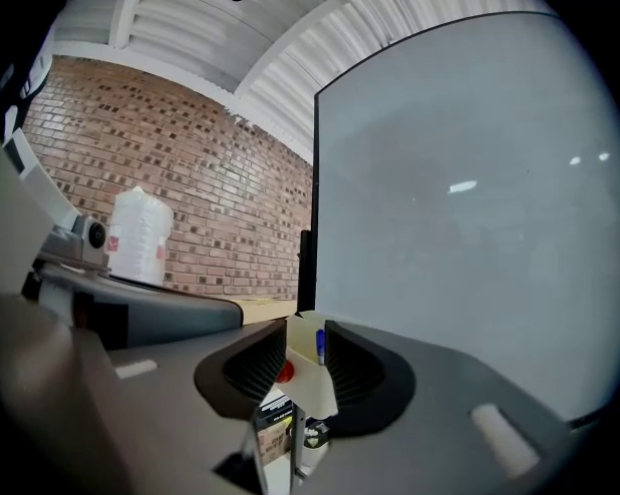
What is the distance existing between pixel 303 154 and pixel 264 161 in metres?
0.638

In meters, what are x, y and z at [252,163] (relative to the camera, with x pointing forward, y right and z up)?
(1.146, -0.486, 0.713)

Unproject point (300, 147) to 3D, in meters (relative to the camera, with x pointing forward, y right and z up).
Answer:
(1.635, -0.110, 1.203)

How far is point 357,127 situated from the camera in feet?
0.932

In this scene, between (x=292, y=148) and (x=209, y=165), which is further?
(x=292, y=148)

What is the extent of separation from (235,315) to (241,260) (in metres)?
1.053

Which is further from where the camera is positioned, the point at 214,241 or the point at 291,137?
the point at 291,137

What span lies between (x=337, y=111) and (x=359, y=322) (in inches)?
20.18

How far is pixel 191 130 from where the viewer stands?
75.1 centimetres

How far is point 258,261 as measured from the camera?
112.7 cm

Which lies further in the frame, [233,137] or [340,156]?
[233,137]

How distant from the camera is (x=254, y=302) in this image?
66.3 cm

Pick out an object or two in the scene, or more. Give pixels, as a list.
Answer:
- blue marker [320,345]

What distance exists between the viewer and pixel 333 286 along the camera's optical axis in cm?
27.0

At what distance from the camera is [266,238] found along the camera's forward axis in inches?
47.23

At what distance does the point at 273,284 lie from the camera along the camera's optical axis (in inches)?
47.53

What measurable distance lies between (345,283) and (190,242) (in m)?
0.945

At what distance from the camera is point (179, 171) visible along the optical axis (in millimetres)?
721
